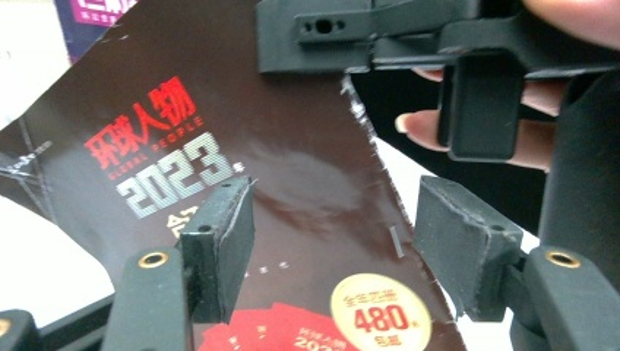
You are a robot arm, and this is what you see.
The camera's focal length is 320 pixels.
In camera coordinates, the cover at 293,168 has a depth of 10.8cm.
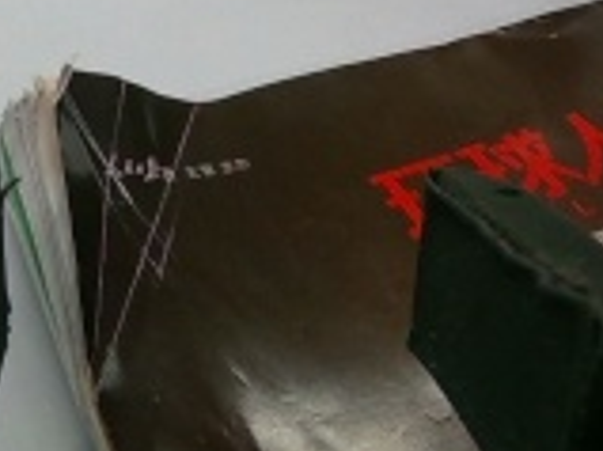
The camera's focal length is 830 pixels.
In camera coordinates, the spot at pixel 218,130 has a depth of 16.8cm.
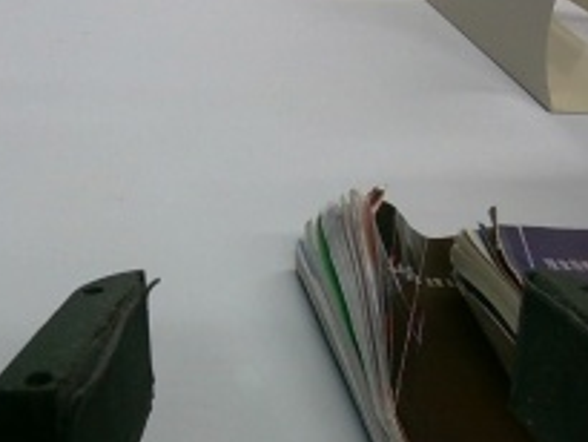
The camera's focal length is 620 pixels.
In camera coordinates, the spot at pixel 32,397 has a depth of 6.4cm.
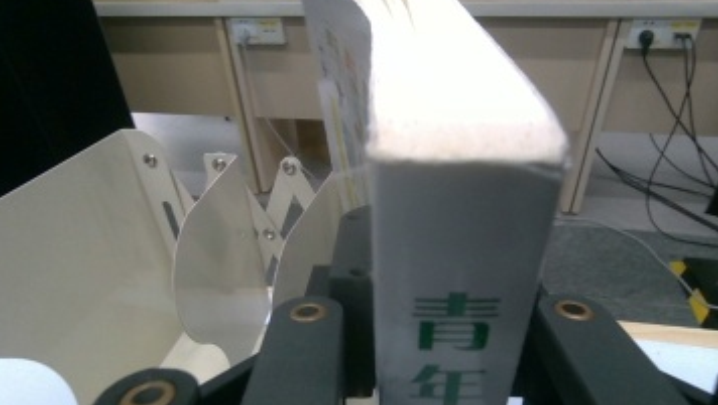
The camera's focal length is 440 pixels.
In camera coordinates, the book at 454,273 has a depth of 5.5cm.
